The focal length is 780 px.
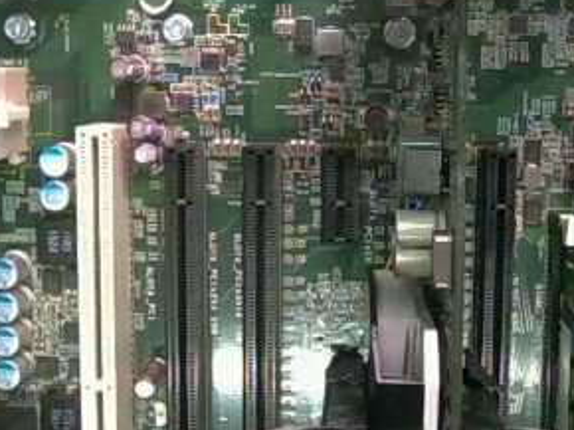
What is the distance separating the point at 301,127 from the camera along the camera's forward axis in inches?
8.10

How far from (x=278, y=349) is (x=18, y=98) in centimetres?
9.4

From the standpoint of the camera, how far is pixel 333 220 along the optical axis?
8.07 inches

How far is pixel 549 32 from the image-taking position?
0.638 ft

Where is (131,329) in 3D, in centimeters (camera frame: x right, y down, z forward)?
(-4.1, 3.0, 21.8)

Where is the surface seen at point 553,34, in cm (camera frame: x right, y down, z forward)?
(7.0, -4.7, 19.5)

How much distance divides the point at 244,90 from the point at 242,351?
7.0cm

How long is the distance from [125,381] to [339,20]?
110 millimetres

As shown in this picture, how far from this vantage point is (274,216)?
8.26 inches

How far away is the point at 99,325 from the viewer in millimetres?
210

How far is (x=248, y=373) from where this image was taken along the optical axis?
8.57 inches

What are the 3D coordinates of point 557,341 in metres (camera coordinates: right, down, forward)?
(0.073, 0.034, 0.207)

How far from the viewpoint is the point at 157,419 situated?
222 mm

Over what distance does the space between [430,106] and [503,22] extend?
1.14 inches

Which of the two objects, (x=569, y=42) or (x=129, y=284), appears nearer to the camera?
(x=569, y=42)

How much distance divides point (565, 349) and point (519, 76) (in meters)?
0.074

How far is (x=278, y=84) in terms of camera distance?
0.671 feet

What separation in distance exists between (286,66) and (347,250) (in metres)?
0.052

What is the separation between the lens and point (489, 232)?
0.664ft

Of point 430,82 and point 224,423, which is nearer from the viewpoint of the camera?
point 430,82

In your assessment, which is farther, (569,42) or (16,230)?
(16,230)
